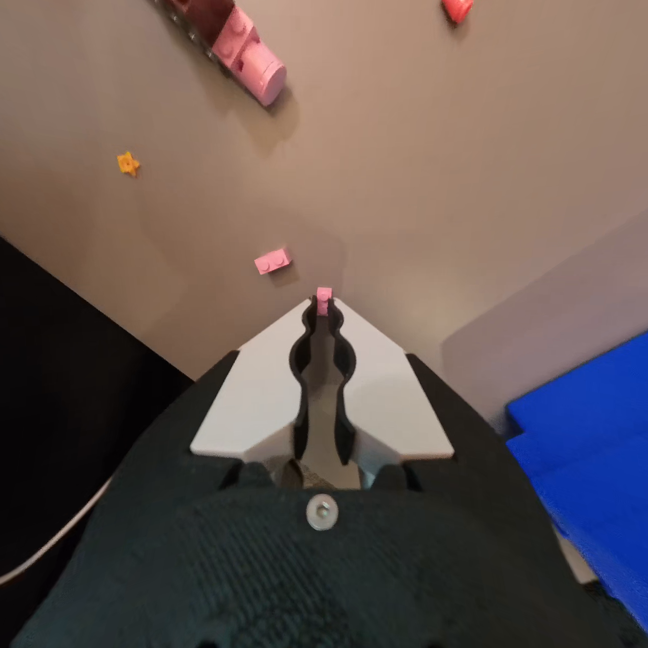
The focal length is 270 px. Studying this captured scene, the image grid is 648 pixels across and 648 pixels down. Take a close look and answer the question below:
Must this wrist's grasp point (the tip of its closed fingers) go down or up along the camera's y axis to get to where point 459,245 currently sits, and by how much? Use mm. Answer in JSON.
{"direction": "up", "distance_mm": 27}

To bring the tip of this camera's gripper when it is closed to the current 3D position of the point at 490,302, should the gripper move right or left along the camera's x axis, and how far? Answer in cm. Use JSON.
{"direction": "right", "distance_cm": 9.4}

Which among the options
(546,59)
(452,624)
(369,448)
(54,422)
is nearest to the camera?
(452,624)

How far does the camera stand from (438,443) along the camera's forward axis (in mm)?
66

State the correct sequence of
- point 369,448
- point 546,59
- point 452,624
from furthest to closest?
point 546,59 → point 369,448 → point 452,624

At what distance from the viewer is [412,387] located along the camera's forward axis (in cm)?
8.1

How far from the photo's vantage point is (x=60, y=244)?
0.150 m

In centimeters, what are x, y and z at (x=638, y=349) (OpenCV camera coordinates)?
(17.3, 1.4, 14.9)

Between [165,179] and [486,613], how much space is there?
0.593 feet

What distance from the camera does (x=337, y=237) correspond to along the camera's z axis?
0.144 metres

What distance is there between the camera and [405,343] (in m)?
0.166

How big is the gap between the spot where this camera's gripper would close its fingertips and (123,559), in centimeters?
12.5

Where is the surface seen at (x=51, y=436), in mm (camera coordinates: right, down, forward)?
(-134, 55, 133)

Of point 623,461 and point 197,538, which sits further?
point 623,461

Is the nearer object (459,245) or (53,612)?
(53,612)

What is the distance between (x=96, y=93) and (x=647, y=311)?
0.300m

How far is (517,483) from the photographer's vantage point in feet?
0.191

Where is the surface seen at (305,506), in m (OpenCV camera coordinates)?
(-0.003, 0.034, 0.051)

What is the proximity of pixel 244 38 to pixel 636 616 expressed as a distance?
0.299 metres

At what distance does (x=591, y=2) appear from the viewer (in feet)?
0.344

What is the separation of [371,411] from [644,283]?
18.0cm

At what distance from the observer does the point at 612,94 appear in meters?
0.116

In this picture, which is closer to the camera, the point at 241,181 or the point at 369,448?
the point at 369,448

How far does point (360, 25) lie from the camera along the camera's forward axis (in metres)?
0.110

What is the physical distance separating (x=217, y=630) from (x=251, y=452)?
0.095ft

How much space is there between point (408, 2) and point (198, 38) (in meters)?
0.083

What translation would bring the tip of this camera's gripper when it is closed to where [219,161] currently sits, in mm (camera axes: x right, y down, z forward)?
(-51, -64, -21)
